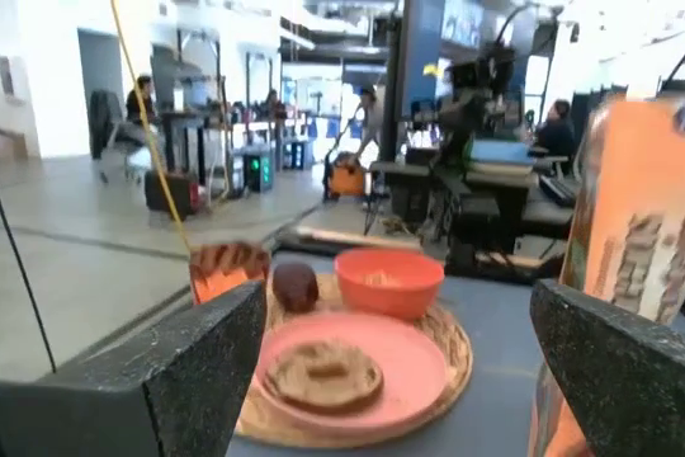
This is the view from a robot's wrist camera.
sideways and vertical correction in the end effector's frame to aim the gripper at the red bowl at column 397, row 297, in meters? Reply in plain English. To center the red bowl at column 397, row 297 on the tool axis, the gripper moves 0.027 m to the right and 0.193 m down.
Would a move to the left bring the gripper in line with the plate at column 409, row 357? No.
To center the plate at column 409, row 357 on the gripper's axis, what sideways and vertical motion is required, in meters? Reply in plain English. In the end effector's frame, pointing the fingers straight at the plate at column 409, row 357 calls for a shift of 0.037 m to the right and 0.236 m down.
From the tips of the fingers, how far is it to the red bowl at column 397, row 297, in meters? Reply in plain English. The distance separating the red bowl at column 397, row 297 from the fingertips is 0.402 m.
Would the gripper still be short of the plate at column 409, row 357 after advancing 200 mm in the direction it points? Yes.
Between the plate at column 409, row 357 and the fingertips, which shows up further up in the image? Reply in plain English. The fingertips are further up in the image.
